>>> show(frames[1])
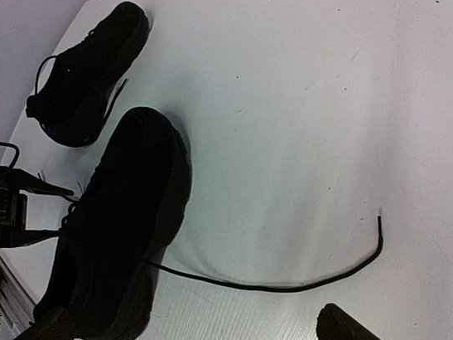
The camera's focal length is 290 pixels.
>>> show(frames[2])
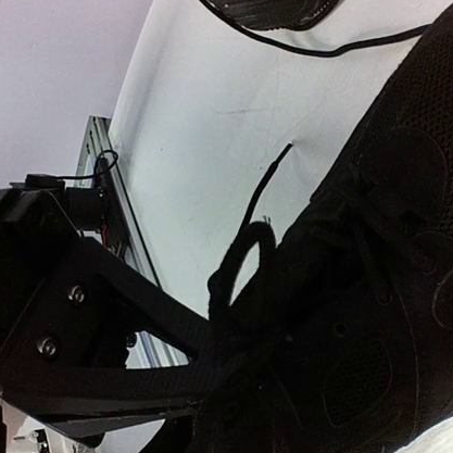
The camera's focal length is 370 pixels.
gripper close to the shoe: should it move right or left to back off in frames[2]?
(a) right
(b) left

(b)

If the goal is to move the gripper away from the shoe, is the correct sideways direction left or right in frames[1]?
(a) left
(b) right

(b)

